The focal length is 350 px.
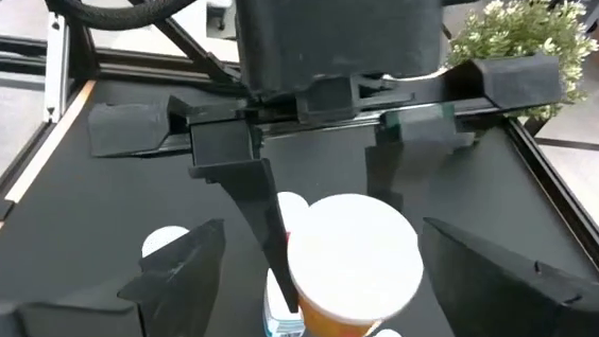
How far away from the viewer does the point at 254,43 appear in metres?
0.080

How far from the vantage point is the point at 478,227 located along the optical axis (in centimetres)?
45.2

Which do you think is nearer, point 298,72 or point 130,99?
point 298,72

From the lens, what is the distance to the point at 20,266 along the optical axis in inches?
12.83

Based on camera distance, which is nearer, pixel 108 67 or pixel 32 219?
pixel 32 219

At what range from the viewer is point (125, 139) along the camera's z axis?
0.121 meters

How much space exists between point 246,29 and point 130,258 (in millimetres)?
341

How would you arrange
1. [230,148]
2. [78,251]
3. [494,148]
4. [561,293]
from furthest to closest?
1. [494,148]
2. [78,251]
3. [230,148]
4. [561,293]

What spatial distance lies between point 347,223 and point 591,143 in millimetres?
2761

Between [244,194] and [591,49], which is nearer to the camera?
[244,194]

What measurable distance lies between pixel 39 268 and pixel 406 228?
368 mm

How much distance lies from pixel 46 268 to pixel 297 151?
12.84 inches

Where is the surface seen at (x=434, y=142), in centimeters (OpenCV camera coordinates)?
(5.3, -1.0, 13.7)

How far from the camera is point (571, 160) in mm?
2044

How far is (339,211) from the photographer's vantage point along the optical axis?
0.126 m

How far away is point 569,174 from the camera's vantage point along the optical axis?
1.954 m

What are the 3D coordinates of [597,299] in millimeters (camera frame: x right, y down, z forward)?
(51, 22, 60)

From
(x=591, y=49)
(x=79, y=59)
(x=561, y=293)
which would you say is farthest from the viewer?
(x=79, y=59)

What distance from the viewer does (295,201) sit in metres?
0.352

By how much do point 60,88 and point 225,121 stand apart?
473 millimetres

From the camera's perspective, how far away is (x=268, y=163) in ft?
0.436

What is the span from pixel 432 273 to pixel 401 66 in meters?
0.058

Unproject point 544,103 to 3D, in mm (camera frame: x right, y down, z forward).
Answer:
(92, -24, 131)
